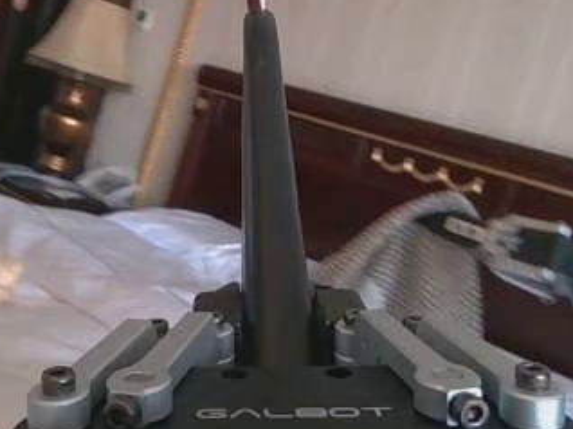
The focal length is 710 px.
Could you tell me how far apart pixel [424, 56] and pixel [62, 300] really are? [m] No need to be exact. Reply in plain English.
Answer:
That's roughly 1.4 metres.
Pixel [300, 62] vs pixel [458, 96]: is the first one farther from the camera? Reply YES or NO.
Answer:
YES.
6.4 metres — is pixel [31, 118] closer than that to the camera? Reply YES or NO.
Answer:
YES.
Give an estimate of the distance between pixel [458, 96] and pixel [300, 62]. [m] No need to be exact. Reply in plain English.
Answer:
roughly 0.6 metres
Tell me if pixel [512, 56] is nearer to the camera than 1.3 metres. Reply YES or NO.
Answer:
NO.
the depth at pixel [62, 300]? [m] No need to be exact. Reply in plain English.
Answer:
Roughly 1.4 metres from the viewpoint.
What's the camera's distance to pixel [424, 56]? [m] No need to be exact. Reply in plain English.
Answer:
Looks like 2.2 metres.
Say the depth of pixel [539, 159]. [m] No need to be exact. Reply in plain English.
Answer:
Somewhere near 1.9 metres.
